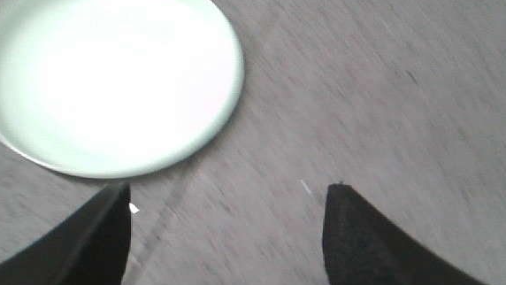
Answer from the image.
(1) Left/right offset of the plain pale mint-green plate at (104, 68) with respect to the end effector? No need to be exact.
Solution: Left: 9 cm.
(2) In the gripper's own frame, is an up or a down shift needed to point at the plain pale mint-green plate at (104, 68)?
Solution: Down.
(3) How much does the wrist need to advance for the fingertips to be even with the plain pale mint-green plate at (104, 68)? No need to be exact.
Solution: 21 cm.
